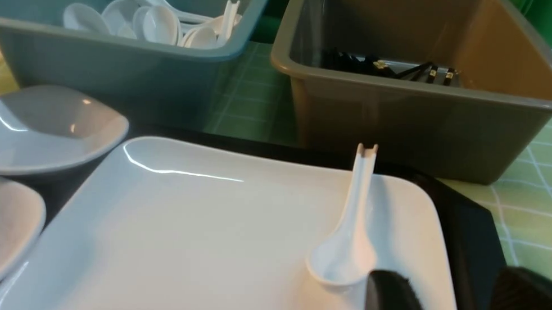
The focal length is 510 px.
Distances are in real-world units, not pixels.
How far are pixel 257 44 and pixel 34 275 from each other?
409 millimetres

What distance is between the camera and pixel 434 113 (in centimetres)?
36.8

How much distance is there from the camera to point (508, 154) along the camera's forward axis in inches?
15.55

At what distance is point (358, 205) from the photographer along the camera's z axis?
0.345m

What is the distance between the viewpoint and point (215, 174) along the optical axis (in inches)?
14.83

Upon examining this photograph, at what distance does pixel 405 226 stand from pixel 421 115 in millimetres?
83

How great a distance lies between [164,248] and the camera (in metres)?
0.320

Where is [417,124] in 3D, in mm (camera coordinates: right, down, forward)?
(104, -22, 378)

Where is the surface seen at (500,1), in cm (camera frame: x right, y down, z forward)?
(22.4, -15.3, 52.3)

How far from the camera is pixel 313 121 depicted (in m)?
0.386

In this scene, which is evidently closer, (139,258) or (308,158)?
(139,258)

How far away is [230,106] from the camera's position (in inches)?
19.18

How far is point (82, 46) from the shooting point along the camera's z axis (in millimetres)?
380

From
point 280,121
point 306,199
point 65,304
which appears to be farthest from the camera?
point 280,121

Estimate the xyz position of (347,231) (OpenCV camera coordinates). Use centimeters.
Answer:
(4.7, 5.1, 33.5)

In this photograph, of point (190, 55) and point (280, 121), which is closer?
point (190, 55)

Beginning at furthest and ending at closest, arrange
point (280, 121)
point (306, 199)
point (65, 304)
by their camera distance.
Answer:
point (280, 121) → point (306, 199) → point (65, 304)

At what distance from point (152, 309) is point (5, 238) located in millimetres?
109

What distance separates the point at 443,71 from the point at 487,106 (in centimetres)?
20.8

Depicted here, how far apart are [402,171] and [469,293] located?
12.5cm

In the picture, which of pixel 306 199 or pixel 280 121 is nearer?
pixel 306 199

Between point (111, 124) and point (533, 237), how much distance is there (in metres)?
0.322

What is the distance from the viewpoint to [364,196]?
0.347m
